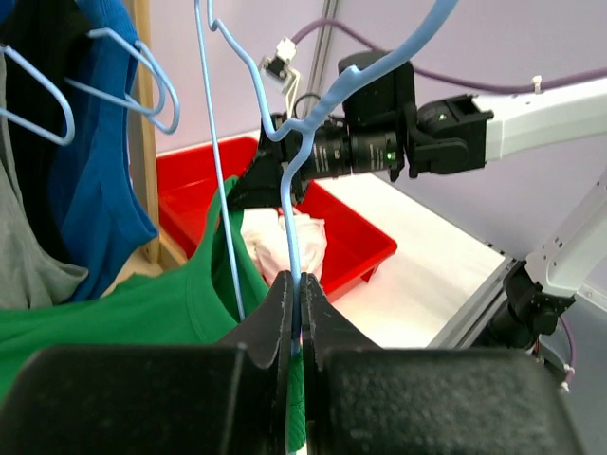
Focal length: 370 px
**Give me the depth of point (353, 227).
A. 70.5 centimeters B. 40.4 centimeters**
A

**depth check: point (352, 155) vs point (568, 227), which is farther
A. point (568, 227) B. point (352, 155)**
A

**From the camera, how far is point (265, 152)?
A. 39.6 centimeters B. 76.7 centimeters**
A

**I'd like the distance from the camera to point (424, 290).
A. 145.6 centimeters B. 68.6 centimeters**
B

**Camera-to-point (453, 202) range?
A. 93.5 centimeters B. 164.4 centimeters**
A

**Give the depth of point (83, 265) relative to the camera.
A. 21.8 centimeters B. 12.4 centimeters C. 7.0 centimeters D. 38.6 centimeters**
D

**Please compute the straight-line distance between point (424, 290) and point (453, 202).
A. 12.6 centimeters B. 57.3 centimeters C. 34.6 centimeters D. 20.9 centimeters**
C

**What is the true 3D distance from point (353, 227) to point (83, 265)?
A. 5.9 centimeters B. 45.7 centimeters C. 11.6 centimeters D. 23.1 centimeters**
B

